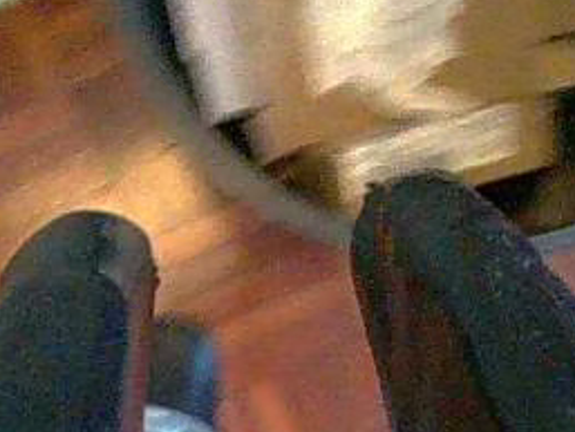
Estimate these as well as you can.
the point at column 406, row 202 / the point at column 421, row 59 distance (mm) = 408
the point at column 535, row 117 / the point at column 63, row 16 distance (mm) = 334
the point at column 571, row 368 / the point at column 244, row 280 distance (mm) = 575
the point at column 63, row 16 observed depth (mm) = 639
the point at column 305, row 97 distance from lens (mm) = 471
